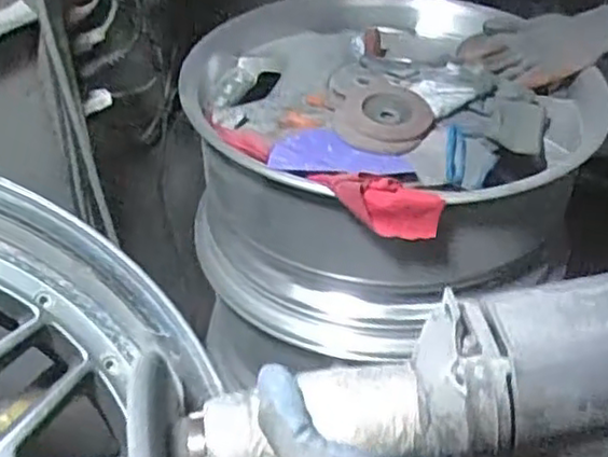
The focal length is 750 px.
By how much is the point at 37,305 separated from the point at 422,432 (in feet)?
0.932

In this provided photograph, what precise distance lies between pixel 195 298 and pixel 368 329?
1.528ft

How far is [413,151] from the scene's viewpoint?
0.768 meters

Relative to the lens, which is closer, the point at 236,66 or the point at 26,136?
the point at 26,136

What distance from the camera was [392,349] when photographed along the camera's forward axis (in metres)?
0.841

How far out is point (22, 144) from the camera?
0.874 metres

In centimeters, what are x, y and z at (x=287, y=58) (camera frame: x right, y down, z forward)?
(-2.1, -21.9, 98.2)

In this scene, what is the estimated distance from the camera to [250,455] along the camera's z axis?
0.444 m

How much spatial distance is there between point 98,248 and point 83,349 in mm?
72

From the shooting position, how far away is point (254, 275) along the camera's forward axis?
870 mm

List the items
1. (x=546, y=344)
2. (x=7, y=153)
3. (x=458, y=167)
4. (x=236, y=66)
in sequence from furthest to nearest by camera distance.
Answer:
1. (x=236, y=66)
2. (x=7, y=153)
3. (x=458, y=167)
4. (x=546, y=344)

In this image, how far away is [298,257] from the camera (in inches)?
32.26

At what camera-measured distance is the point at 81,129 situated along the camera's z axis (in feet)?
2.955

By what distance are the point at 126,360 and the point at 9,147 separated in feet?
1.384

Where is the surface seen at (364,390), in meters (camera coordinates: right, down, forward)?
(0.038, 0.100, 0.459)

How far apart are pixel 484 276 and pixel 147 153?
0.550 meters

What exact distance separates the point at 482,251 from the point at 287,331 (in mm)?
241

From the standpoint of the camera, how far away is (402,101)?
813 millimetres

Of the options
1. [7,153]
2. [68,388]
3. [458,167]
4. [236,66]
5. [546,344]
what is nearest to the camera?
[546,344]

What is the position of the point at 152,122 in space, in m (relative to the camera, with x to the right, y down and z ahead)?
(-0.217, -0.152, 1.092)

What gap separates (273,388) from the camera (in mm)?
440

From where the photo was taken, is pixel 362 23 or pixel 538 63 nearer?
pixel 538 63
